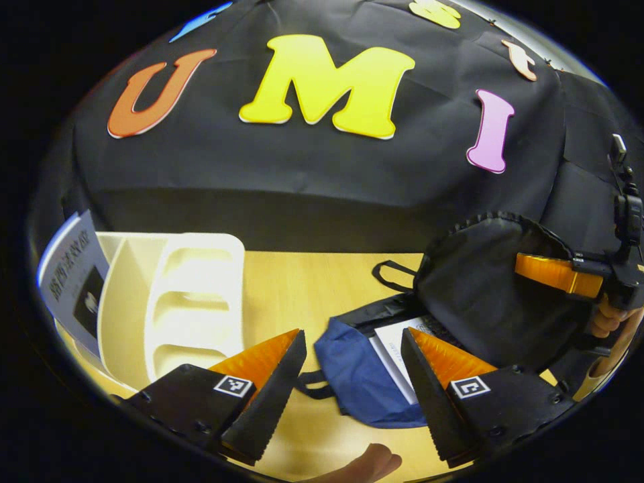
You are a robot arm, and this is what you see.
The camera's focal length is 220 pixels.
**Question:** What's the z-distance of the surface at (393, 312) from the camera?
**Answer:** 351 millimetres

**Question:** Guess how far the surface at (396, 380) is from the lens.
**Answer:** 242 millimetres

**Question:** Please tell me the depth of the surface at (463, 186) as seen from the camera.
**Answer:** 476 millimetres

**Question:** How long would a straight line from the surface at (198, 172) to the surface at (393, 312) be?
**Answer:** 523 millimetres

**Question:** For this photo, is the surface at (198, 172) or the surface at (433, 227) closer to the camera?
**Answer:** the surface at (198, 172)

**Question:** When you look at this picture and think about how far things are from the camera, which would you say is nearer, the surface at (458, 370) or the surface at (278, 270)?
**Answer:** the surface at (458, 370)

